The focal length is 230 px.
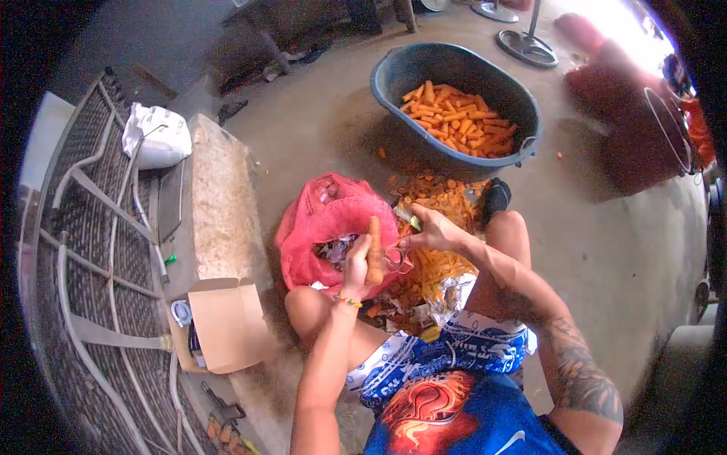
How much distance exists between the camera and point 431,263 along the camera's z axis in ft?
2.46

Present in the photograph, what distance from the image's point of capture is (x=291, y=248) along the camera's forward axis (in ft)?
2.45

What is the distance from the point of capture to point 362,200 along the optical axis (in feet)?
2.44

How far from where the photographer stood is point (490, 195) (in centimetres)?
85.4

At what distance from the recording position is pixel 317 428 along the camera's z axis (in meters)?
0.28

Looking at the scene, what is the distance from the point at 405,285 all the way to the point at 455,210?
356 millimetres

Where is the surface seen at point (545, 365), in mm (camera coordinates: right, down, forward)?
(261, 190, 235)

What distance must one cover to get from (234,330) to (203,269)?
0.24m

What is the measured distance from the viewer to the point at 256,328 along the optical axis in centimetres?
69.9

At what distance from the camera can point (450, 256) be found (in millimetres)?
772

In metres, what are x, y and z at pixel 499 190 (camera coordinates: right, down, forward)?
(0.523, -0.197, 0.839)

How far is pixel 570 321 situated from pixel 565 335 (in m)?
0.04

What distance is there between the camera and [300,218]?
2.517ft

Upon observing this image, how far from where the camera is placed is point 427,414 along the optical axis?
289 millimetres

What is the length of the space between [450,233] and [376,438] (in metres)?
0.40

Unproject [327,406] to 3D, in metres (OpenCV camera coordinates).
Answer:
(-0.078, 0.293, 0.323)
